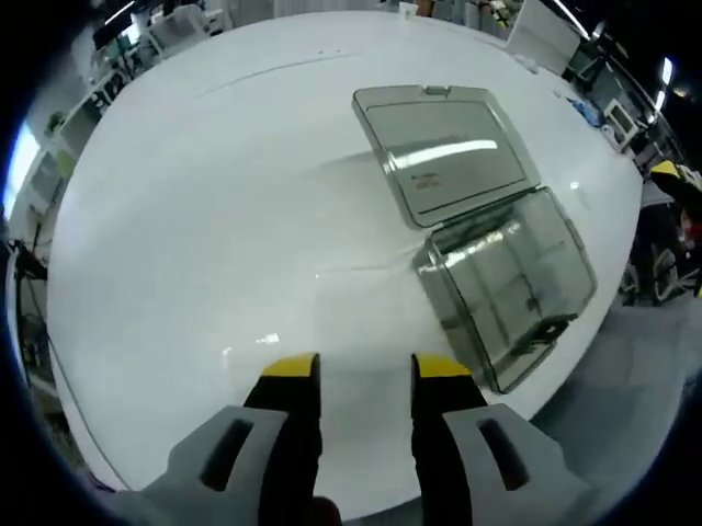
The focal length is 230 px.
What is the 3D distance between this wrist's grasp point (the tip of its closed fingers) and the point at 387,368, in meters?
0.05

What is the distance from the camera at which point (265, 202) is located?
18.9 centimetres

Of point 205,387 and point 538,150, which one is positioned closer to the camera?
point 205,387

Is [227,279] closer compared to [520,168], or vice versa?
[227,279]

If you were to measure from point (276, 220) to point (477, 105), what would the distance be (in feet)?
0.74

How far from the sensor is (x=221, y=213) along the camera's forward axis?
182 millimetres

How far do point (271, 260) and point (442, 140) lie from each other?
168 mm

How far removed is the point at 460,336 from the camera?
0.14m

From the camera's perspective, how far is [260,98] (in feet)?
0.81

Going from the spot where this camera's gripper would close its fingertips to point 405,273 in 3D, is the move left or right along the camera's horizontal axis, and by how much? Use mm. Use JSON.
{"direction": "right", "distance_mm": 37}

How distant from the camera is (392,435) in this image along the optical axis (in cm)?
13.2

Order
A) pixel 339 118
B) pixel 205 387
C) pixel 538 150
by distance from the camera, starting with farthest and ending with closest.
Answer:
pixel 538 150 → pixel 339 118 → pixel 205 387

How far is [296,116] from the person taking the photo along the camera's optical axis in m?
0.23

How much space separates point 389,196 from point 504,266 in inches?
4.86

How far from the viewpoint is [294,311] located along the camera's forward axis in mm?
160

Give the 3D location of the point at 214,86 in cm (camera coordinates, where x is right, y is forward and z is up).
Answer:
(-25.7, 26.6, 29.7)

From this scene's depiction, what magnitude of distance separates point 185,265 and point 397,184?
0.19 metres

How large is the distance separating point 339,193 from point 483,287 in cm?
14.7

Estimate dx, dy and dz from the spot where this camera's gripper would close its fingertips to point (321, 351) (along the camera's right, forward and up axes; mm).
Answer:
(-24, 27, -17)

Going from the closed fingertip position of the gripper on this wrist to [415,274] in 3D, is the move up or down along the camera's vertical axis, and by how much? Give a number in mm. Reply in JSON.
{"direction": "up", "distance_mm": 35}

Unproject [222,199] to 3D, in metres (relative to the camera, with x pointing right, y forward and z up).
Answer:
(-0.130, 0.187, 0.051)

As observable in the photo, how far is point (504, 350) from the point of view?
0.519 feet

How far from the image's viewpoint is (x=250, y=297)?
0.16 meters

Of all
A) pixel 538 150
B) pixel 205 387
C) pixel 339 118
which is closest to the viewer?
pixel 205 387

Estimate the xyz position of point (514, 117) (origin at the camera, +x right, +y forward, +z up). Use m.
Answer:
(0.274, 0.293, 0.244)

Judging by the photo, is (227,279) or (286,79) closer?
(227,279)
